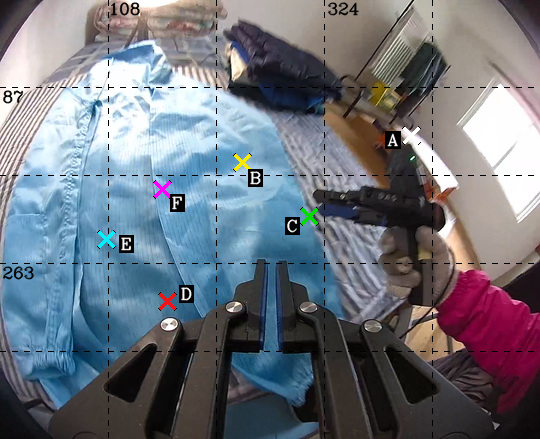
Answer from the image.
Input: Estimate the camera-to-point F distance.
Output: 239 mm
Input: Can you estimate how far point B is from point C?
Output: 134 mm
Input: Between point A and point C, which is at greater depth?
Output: Point A
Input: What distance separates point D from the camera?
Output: 176 mm
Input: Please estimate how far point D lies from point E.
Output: 98 mm
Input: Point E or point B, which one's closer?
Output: Point E
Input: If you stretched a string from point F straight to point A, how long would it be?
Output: 2032 mm
